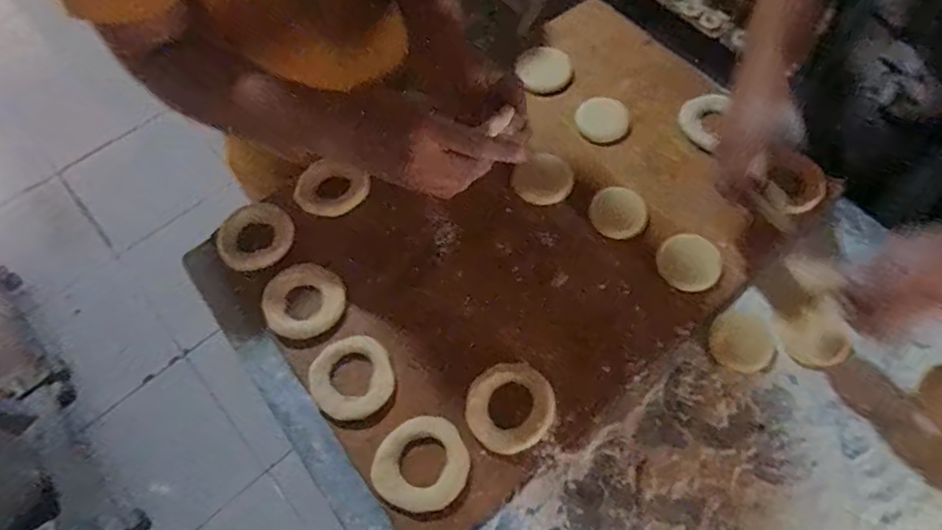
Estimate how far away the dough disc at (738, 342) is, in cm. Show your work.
Edges: (707, 342), (776, 342)
Real size: about 6.8 cm
Size in the image = 776 - 707 = 69 px
Focal length: about 570 px
Distance = focal length * real size / size in the image = 570 * 6.8 / 69 = 56.2 cm
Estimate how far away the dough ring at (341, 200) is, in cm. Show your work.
Edges: (294, 189), (370, 189)
Real size: about 8.5 cm
Size in the image = 370 - 294 = 76 px
Distance = focal length * real size / size in the image = 570 * 8.5 / 76 = 63.8 cm
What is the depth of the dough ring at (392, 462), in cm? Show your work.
Edges: (370, 468), (470, 467)
Real size: about 8.9 cm
Size in the image = sqrt((470 - 370)^2 + (468 - 467)^2) = 100 px
Distance = focal length * real size / size in the image = 570 * 8.9 / 100 = 50.7 cm
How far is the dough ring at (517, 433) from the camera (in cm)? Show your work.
Edges: (510, 363), (510, 456)
Real size: about 8.6 cm
Size in the image = 456 - 363 = 93 px
Distance = focal length * real size / size in the image = 570 * 8.6 / 93 = 52.7 cm
